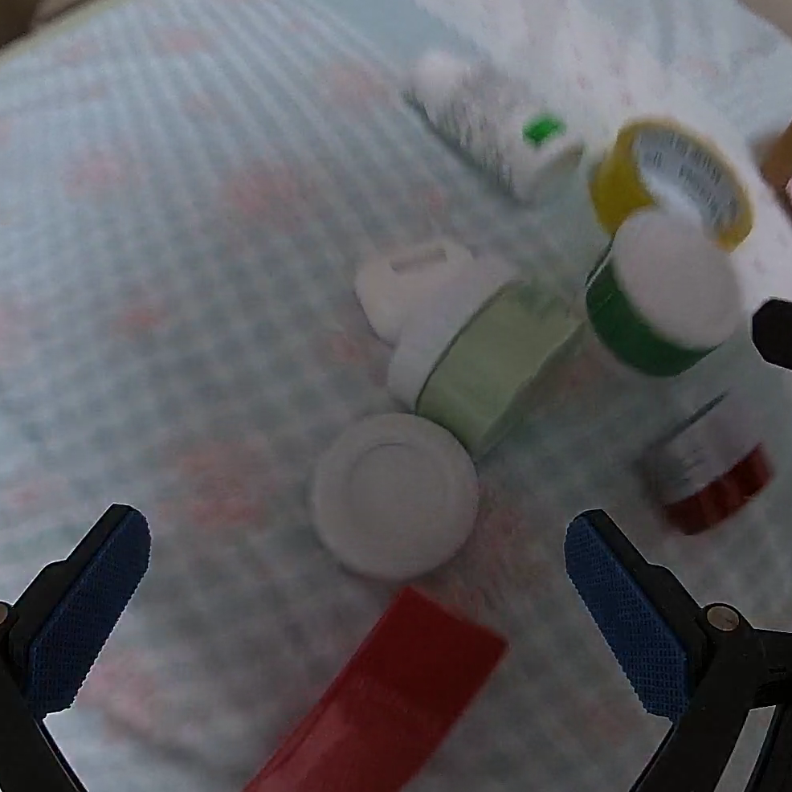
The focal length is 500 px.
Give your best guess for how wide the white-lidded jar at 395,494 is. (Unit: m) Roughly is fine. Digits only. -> 0.06
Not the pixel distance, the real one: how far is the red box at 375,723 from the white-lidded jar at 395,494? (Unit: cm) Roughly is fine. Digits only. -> 8
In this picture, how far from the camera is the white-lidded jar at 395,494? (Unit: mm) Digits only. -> 166
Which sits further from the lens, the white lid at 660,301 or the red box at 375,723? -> white lid
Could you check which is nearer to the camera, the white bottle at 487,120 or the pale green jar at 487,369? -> pale green jar
